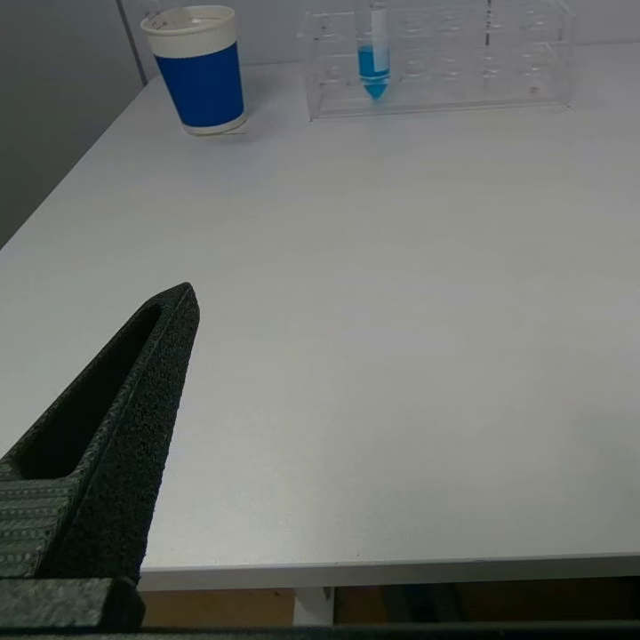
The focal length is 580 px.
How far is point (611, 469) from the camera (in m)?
0.234
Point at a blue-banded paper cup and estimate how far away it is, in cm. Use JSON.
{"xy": [191, 32], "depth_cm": 45.5}
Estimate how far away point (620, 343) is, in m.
0.286
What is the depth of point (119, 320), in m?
0.327
